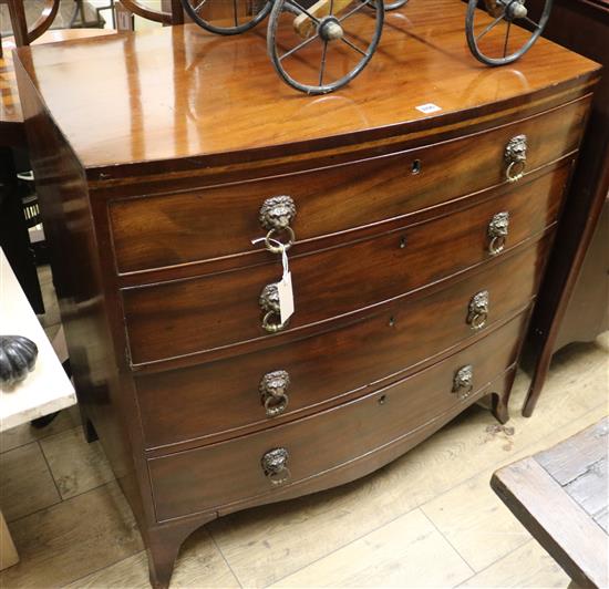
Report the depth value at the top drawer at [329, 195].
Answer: 6.5ft
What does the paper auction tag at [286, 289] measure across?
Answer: 0.1ft
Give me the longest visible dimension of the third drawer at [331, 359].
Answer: 2.8ft
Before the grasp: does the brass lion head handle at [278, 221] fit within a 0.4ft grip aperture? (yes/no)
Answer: yes
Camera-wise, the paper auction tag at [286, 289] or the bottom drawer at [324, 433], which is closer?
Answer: the paper auction tag
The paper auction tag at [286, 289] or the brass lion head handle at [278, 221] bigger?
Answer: the paper auction tag
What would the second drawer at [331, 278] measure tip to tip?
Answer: 2.7ft
